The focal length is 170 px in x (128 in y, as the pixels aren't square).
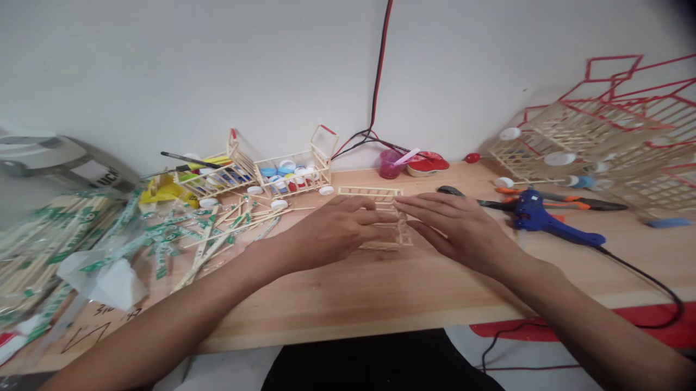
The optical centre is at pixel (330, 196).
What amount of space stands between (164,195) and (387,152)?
481mm

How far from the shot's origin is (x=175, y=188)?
1.180 ft

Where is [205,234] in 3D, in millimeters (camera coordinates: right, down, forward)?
(-230, 94, 317)

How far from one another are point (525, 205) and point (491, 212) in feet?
0.15

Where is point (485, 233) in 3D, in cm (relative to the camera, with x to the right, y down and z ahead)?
(16.1, 5.2, 17.8)

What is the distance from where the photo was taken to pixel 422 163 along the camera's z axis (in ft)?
1.42

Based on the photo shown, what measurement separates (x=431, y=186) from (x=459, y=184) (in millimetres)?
64

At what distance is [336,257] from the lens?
0.18 metres

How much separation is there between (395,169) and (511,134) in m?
0.23

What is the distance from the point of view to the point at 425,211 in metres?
0.21

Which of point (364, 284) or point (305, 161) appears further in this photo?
point (305, 161)

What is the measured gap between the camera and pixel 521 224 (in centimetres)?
29.2

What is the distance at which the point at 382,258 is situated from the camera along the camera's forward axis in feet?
0.90

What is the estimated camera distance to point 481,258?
0.596 ft

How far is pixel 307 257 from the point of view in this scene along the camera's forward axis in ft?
0.54

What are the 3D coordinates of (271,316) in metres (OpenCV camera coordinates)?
(-0.075, 0.206, 0.221)

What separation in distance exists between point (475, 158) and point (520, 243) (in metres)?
0.27

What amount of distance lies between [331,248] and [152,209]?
40.1cm

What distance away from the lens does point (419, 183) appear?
40.5 cm
